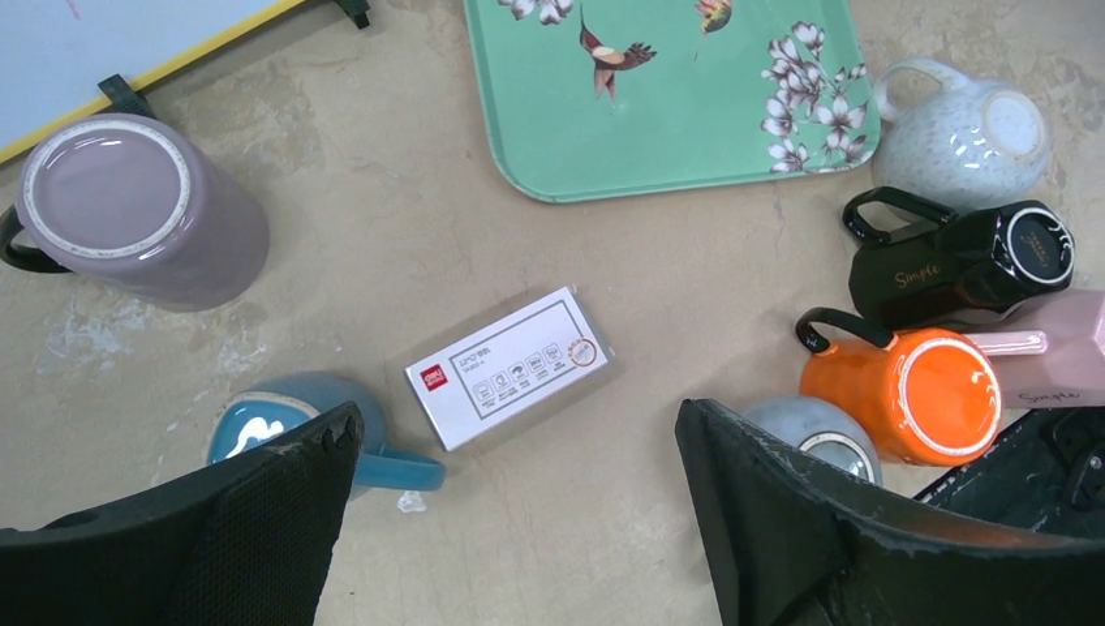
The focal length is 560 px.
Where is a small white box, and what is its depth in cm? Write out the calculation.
Pixel: (519, 359)
Edges: (425, 410), (588, 322)
Size in the image = sqrt((588 - 425)^2 + (410 - 322)^2) = 185 px
Real size: about 11.0 cm
Distance = focal length * real size / size in the image = 560 * 11.0 / 185 = 33.3 cm
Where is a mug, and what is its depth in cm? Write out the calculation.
Pixel: (136, 215)
Edges: (119, 289), (163, 124)
Size in the image = sqrt((163 - 119)^2 + (289 - 124)^2) = 171 px
Real size: about 8.5 cm
Distance = focal length * real size / size in the image = 560 * 8.5 / 171 = 27.8 cm
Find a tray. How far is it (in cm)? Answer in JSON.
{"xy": [650, 97], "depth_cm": 41.9}
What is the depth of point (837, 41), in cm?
45.4
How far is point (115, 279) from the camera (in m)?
0.270
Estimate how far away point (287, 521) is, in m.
0.107
